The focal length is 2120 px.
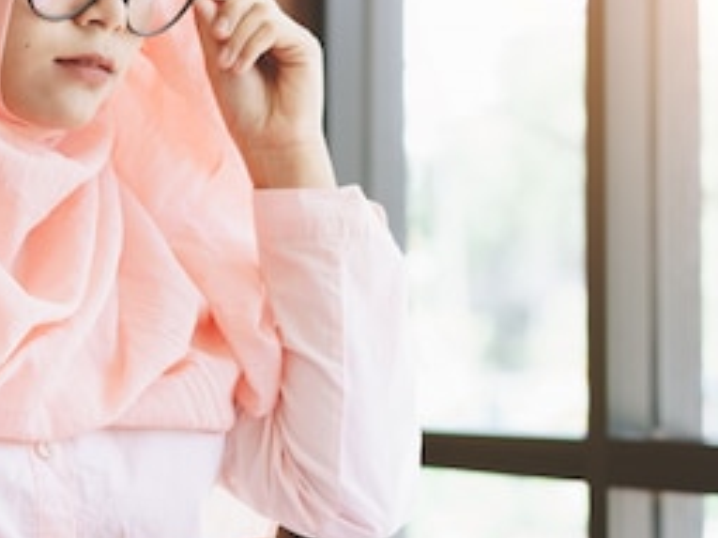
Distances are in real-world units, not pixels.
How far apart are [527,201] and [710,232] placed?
358 mm

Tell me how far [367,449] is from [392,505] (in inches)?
2.8

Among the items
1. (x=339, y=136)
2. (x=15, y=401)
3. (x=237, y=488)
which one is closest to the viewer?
(x=15, y=401)

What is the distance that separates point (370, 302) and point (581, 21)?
3.43 feet

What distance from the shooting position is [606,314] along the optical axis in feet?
8.58

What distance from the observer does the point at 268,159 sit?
1827mm

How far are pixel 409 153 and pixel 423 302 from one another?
0.77 feet

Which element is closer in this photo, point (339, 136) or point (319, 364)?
point (319, 364)

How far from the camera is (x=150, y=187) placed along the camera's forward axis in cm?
187

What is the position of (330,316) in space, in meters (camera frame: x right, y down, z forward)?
(-0.02, 0.04, 1.79)

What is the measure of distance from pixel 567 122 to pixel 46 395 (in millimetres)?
1315

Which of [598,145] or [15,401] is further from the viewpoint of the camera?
[598,145]

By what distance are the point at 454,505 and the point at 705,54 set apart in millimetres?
782

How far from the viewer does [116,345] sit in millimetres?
1714

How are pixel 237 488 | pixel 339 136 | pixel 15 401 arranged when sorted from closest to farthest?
pixel 15 401 → pixel 237 488 → pixel 339 136

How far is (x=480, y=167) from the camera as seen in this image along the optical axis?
9.75ft

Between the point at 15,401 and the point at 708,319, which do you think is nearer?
the point at 15,401

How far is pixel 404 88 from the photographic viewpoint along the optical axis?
3178 millimetres

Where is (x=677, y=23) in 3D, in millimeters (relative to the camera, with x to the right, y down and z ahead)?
(388, -299, 2602)

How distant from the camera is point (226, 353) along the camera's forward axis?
1.81 metres

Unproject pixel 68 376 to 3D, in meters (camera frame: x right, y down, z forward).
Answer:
(-0.23, 0.08, 1.64)

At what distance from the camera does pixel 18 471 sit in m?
1.61

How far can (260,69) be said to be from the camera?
1.86 meters
